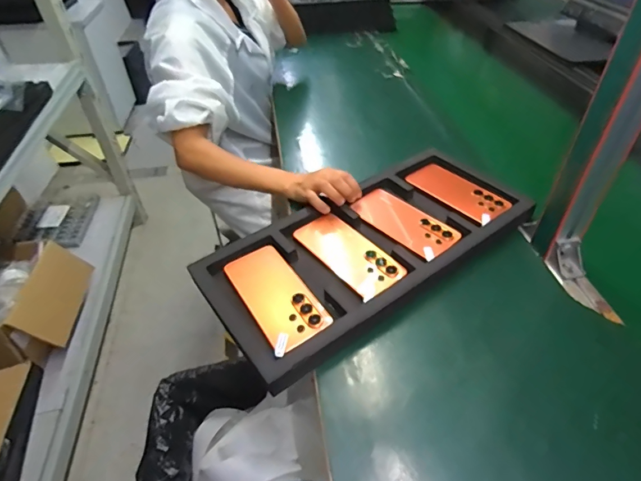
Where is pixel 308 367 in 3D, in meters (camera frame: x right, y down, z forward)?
(-0.013, 0.141, 0.457)

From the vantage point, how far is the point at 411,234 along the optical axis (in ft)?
1.985

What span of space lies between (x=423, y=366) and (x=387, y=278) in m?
0.122

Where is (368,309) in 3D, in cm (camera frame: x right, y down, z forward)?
(5.9, 8.4, 49.2)

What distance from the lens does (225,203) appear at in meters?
1.067

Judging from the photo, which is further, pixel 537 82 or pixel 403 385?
pixel 537 82

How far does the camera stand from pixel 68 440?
104.4 cm

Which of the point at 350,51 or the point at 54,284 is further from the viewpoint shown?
the point at 350,51

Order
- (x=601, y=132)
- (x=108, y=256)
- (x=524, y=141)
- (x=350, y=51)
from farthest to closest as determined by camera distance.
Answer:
(x=524, y=141) > (x=108, y=256) > (x=350, y=51) > (x=601, y=132)

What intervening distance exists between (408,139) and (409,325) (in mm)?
495

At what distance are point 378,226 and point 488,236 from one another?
16.1 cm

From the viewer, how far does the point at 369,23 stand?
1.429 metres

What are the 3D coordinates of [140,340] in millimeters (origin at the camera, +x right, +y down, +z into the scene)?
(-576, 322, 1358)

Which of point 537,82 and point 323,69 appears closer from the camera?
point 323,69

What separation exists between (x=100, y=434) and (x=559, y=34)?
1962 mm

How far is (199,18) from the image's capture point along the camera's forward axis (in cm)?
77.4

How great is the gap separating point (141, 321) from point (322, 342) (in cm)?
108.7

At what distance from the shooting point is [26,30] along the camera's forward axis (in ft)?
5.862

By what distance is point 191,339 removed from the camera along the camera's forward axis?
1.408 m

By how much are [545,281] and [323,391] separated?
1.108ft

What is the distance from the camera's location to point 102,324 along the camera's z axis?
1.314 metres

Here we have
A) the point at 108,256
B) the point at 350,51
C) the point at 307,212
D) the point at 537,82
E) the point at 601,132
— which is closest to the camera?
the point at 601,132

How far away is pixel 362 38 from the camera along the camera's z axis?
4.347 ft
